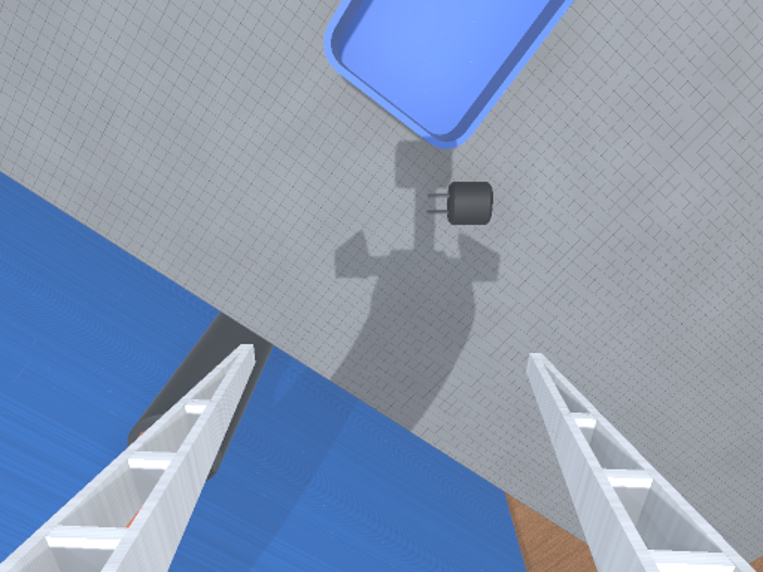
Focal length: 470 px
**How much must you move, and which ways, to put your fingers on pixel [486, 452] (centimetres)?**
right 9.4 cm, then down 28.3 cm, then forward 25.4 cm

**Depth to the charger, please. In centimetres, please.**
33.9 cm

**If the end effector should aim straight at pixel [611, 125], what in-plane move is needed (centimetres)?**
right 15.8 cm, then up 2.5 cm

**Which way must you shift to be aligned with the charger: left or right?**
right

**Tell the distance of the fingers tips to pixel [331, 96]. In centimetres, please.**
27.3 cm

